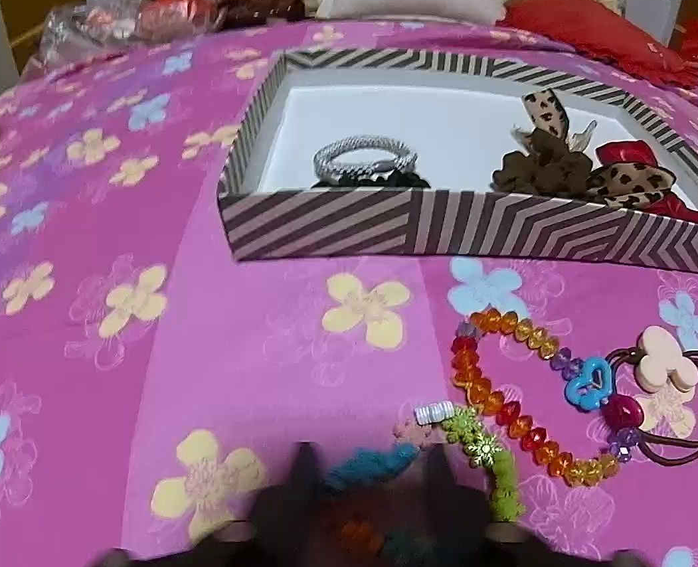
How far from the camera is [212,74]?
39.6 centimetres

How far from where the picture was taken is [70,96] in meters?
0.443

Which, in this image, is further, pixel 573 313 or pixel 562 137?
pixel 562 137

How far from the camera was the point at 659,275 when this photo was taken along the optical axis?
179mm

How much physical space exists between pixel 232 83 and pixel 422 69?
17.0 cm

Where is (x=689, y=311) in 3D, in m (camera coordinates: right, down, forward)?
(0.181, 0.006, 0.163)

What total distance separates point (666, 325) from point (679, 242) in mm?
48

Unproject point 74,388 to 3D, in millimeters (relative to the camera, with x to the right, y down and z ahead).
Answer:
(-118, 39, 141)

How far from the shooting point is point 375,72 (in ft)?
1.051

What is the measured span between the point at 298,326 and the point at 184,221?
100mm

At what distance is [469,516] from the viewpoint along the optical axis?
74 millimetres

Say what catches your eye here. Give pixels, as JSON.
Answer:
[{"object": "fuzzy multicolour bracelet", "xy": [374, 469]}]

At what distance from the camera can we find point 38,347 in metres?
0.155

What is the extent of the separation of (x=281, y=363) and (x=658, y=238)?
0.190m

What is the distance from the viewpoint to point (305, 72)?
0.319m

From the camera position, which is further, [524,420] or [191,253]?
[191,253]

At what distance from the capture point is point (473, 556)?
6.2 cm

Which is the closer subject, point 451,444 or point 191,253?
point 451,444
